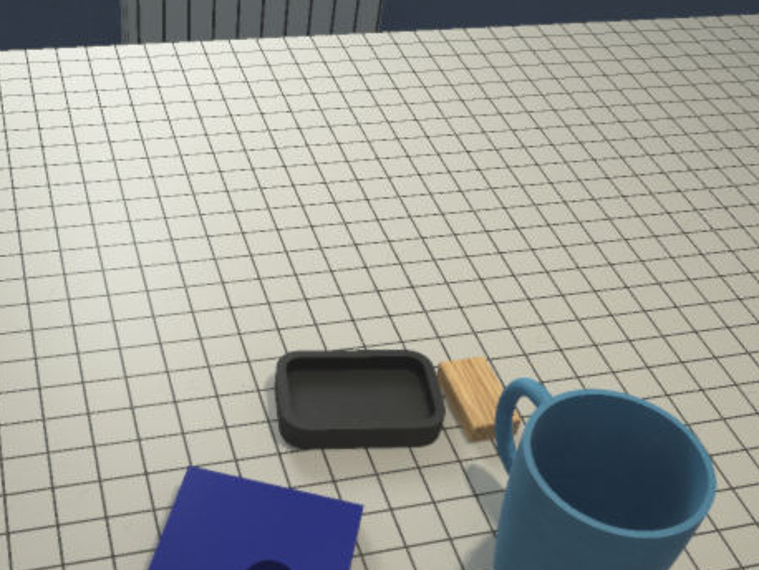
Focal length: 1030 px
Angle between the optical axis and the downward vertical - 51 deg
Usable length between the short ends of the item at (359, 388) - 3 in
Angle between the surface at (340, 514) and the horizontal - 0 deg
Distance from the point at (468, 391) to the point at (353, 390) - 3 in
